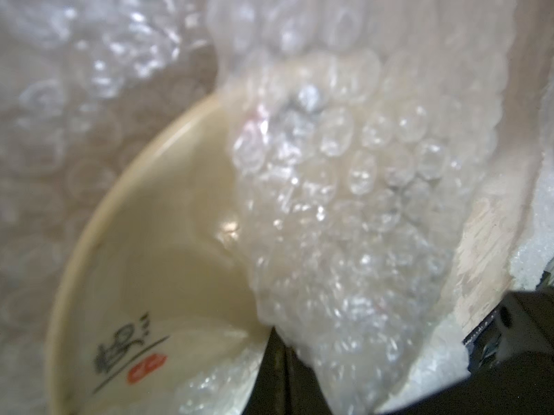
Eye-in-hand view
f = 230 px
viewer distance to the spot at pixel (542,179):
183mm
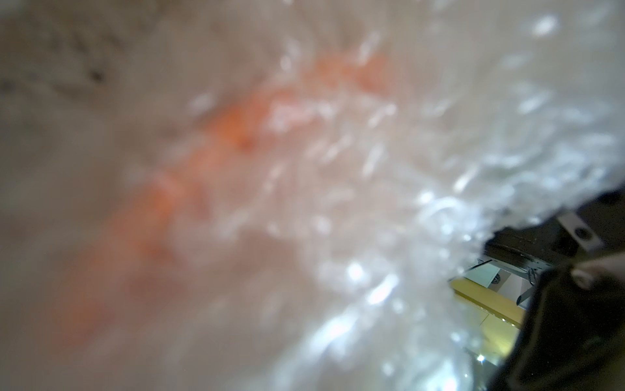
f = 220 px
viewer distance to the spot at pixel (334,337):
48mm
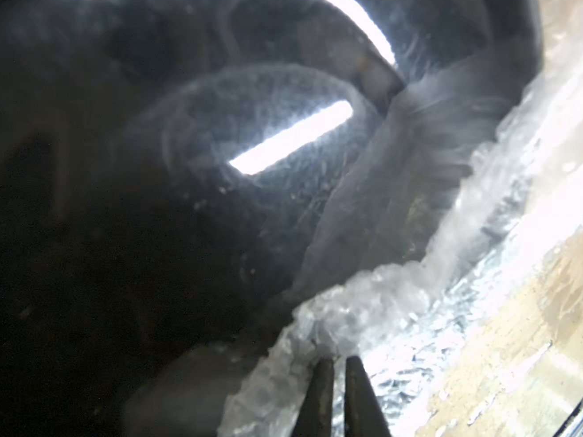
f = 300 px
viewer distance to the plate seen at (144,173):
70mm
